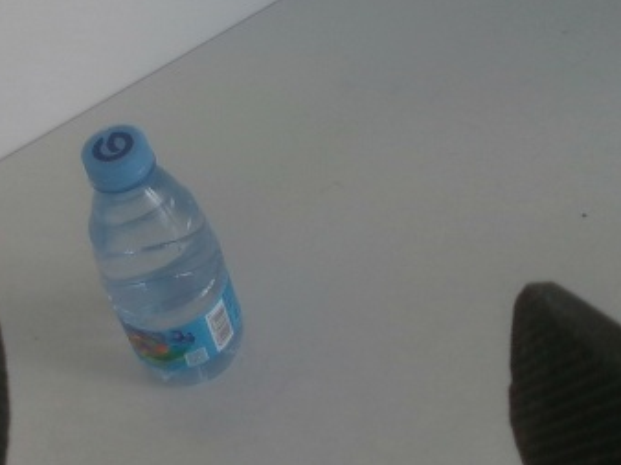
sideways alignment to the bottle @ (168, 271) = left 1.6 inches
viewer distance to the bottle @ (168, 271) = 16.4 inches
